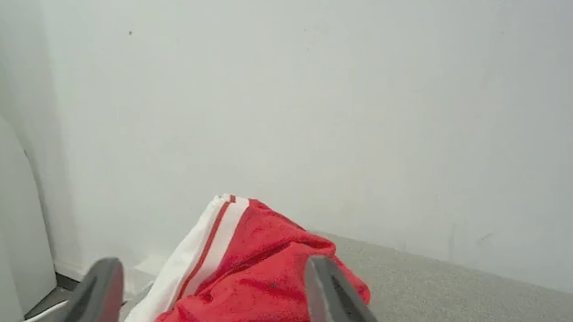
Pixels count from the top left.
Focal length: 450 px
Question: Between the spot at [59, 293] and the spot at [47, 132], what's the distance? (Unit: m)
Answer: 0.391 metres

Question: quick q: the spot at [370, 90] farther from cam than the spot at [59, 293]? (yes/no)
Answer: No

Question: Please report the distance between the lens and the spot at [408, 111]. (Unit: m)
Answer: 0.584 metres

